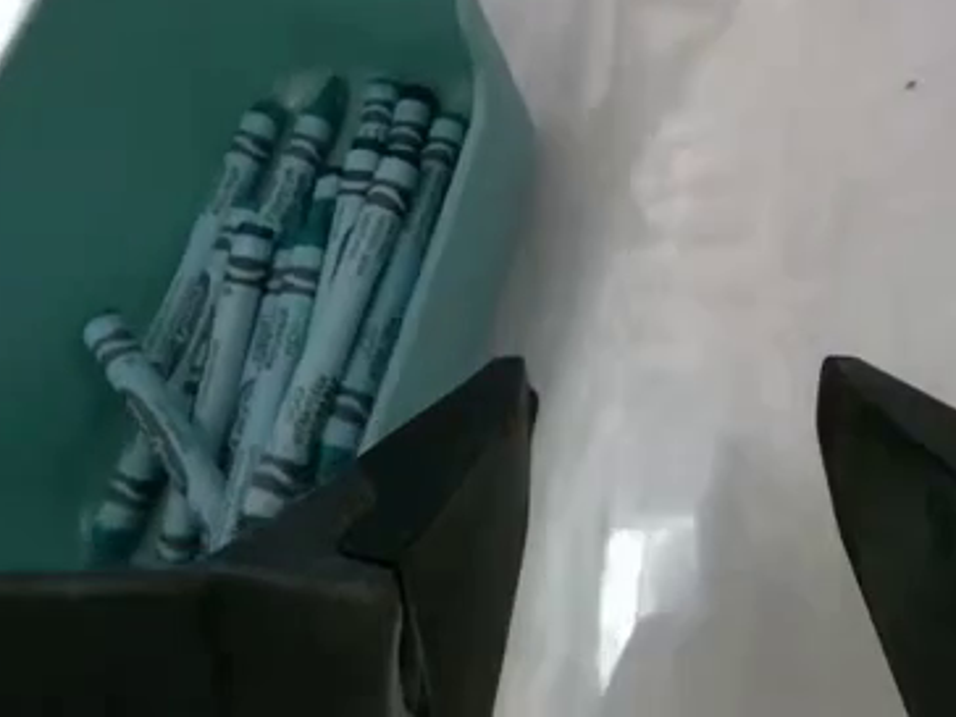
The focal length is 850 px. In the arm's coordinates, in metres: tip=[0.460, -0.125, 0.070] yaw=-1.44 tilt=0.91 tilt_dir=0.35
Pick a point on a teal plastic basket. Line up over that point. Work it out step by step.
Teal plastic basket: pixel (93, 64)
Spot straight below the gripper: (734, 504)
Offset right in the image ≈ -0.126 m
Offset up in the image ≈ 0.092 m
Image right, in the arm's axes = (cos(yaw), sin(yaw)) = (cos(-1.44), sin(-1.44)) = (0.130, -0.991)
Image up, in the arm's axes = (-sin(yaw), cos(yaw)) = (0.991, 0.130)
Move = offset right × image right + offset up × image up = -0.126 × (0.130, -0.991) + 0.092 × (0.991, 0.130) = (0.075, 0.137) m
New position = tip + move = (0.460, -0.125) + (0.075, 0.137) = (0.535, 0.012) m
Distance to move = √(0.075² + 0.137²) = 0.156 m
Already lined up (within 0.02 m)? 0.156 ≥ 0.02, so no
